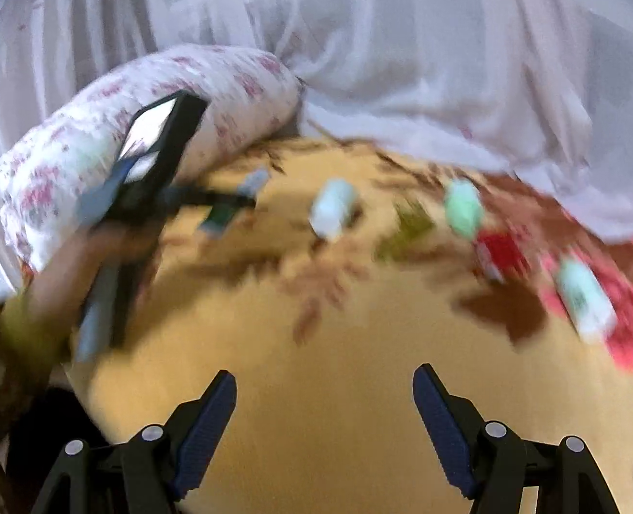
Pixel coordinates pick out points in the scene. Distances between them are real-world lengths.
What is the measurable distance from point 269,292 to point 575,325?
0.30 metres

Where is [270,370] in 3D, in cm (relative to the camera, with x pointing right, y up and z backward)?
(-3.1, -7.5, -18.7)

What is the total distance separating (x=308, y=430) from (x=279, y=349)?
69mm

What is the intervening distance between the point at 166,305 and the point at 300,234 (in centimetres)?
17.0

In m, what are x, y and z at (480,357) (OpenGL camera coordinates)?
(0.131, -0.076, -0.202)

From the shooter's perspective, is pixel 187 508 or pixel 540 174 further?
pixel 540 174

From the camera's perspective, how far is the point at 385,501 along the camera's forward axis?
10.8 centimetres

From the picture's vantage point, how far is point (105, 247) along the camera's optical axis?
0.569 ft

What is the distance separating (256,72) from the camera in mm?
542

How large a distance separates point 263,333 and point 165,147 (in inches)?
6.19

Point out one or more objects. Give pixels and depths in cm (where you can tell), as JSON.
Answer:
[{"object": "tube", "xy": [220, 216]}, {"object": "green bottles", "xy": [463, 206], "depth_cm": 32.0}, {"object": "blanket", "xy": [332, 446], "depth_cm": 13.8}, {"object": "white bottle", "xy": [332, 209], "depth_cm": 33.1}]

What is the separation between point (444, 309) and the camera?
0.817 ft

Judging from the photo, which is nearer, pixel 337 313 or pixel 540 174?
pixel 337 313

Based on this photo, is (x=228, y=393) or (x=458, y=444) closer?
(x=458, y=444)

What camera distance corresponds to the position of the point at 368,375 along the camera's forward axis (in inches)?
7.16

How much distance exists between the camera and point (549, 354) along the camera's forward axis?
0.19 metres

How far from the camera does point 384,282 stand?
0.28m

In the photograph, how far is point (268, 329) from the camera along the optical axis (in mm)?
224
